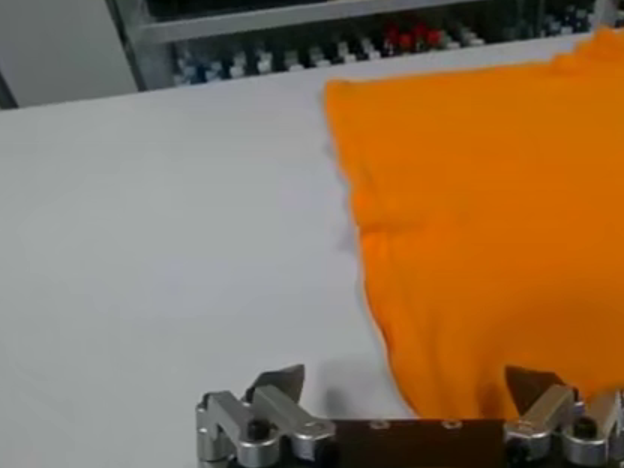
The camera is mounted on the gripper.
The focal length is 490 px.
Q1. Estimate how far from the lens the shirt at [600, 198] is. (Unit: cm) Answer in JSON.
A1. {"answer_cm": 32.8}

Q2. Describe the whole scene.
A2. A piece of orange fabric lies on a plain white surface, filling much of the right side of the view. A metal gripper reaches in from the bottom edge. Behind the surface is a shelf area with many small items, some with red tops.

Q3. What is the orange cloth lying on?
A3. A white surface

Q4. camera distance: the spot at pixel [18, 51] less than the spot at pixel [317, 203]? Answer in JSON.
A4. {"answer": false}

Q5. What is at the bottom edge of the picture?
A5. It is a metal gripper with two jaws.

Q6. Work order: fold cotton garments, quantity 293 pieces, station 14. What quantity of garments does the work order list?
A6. The work order lists 293 pieces.

